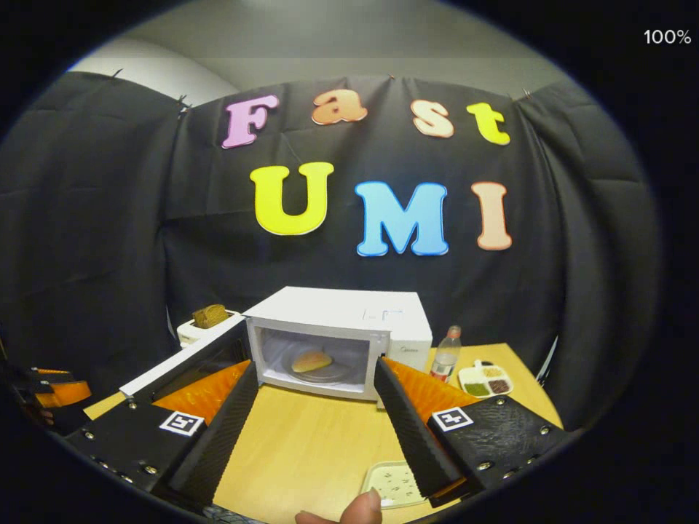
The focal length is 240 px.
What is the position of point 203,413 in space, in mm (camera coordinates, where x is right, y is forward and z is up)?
(-59, 66, -75)

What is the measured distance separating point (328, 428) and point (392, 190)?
0.85m

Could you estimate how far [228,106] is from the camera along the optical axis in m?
0.79

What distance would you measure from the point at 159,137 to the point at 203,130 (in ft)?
0.84

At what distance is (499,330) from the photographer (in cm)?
80.0

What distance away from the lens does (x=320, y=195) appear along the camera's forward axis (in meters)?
0.82

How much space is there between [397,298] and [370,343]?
0.679 feet

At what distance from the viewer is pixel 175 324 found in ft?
2.76

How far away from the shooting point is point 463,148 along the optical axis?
0.79m

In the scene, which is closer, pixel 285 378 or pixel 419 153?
pixel 285 378

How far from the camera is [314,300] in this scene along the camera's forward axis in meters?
0.60

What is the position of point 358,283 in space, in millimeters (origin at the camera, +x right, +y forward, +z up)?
(34, 844, -88)

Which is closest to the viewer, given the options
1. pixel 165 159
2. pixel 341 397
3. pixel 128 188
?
pixel 341 397

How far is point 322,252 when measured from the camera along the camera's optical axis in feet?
2.76

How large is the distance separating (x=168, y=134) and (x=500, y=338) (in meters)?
1.92

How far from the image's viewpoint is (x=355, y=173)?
0.81 m

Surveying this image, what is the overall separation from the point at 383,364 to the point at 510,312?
94.7cm

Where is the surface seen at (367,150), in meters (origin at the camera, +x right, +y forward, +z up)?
(0.084, 0.807, 0.485)

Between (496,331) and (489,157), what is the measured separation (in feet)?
2.69

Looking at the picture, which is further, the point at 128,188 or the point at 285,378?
the point at 128,188

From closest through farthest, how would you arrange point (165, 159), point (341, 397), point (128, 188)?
1. point (341, 397)
2. point (128, 188)
3. point (165, 159)

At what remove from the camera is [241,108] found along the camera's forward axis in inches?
31.12
